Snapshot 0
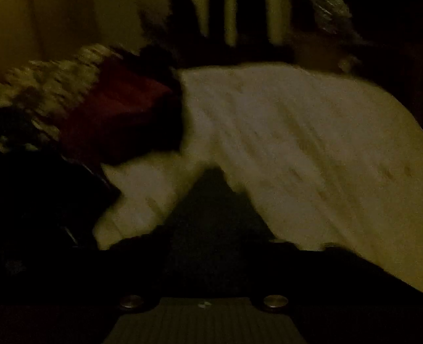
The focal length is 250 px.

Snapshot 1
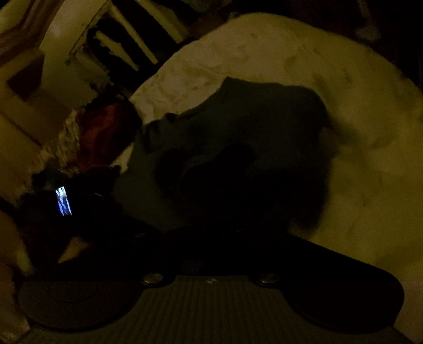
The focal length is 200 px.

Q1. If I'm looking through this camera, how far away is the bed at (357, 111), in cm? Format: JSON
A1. {"estimate_cm": 18.0}

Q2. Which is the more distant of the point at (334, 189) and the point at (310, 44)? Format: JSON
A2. {"estimate": "point at (310, 44)"}

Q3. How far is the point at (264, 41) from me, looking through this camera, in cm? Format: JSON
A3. {"estimate_cm": 39.4}

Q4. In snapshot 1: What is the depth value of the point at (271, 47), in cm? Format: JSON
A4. {"estimate_cm": 35.8}

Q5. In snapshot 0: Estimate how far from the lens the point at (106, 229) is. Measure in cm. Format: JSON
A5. {"estimate_cm": 37.7}

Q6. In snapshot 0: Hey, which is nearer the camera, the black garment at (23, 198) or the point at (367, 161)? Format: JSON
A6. {"estimate": "black garment at (23, 198)"}

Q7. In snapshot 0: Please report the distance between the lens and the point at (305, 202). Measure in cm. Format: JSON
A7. {"estimate_cm": 34.5}

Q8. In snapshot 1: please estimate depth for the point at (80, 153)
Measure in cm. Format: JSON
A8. {"estimate_cm": 66.4}

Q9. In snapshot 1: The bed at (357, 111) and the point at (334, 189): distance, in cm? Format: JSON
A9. {"estimate_cm": 10.9}

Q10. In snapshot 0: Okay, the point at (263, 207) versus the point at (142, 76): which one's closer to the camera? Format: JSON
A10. {"estimate": "point at (263, 207)"}

